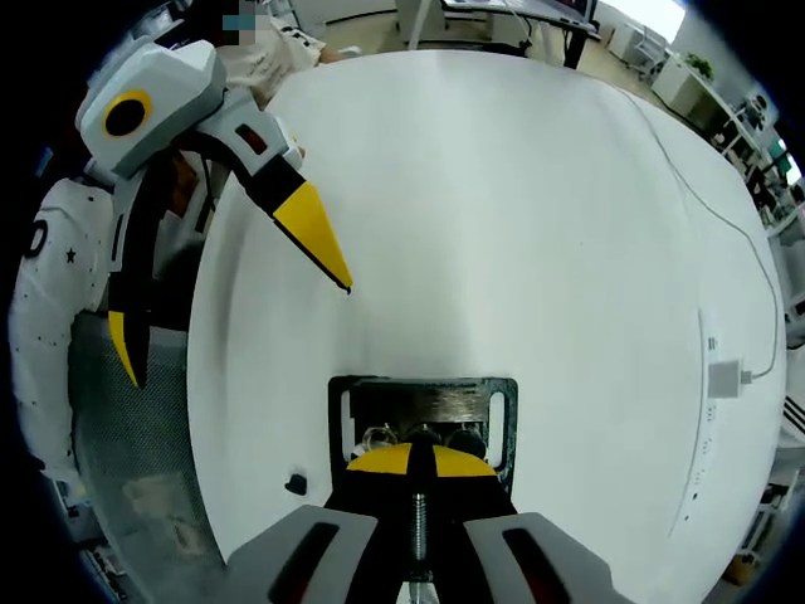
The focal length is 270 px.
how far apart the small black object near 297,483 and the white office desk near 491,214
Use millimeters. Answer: 275 mm
